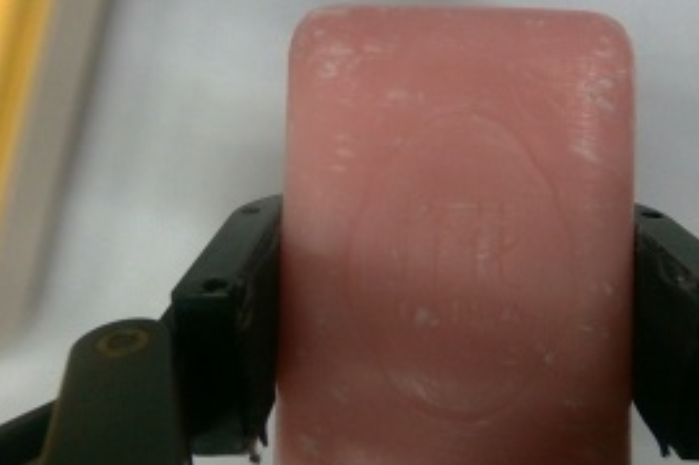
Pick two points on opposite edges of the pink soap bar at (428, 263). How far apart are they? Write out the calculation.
True size ≈ 5.0 cm
Opposite edges: (281, 260), (629, 269)
Size in the image = √((629 − 281)² + (269 − 260)²) = 348 px
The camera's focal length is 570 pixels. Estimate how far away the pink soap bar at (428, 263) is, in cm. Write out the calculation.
Depth = focal length × true size / size in the image = 570 × 5.0 / 348 = 8.2 cm
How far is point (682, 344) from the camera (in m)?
0.072
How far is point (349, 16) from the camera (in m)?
0.081
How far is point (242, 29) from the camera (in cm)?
14.5
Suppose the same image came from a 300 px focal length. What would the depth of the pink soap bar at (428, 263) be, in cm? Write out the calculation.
Depth = focal length × true size / size in the image = 300 × 5.0 / 348 = 4.3 cm
